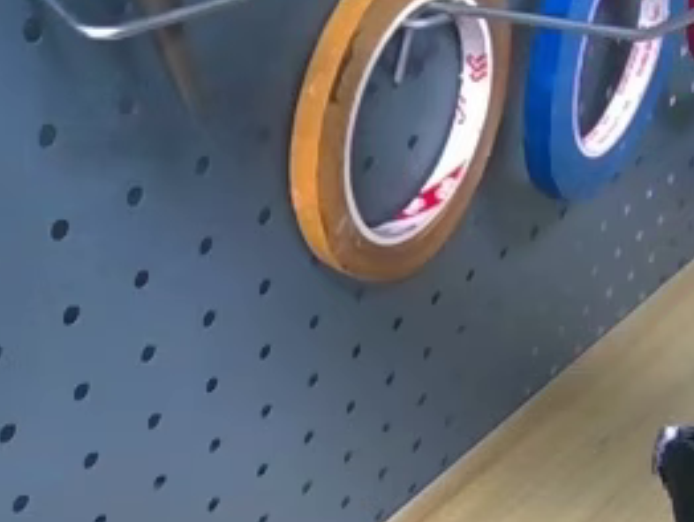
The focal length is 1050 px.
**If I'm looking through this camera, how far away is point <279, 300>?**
Point <279, 300> lies at roughly 32.6 centimeters from the camera.

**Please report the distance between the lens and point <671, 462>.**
From the viewpoint of this photo, point <671, 462> is 11.2 centimeters away.

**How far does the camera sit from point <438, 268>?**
Along the camera's viewing axis, point <438, 268> is 39.9 centimeters out.

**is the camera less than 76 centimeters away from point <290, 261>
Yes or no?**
yes

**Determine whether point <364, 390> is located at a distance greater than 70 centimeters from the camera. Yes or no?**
no

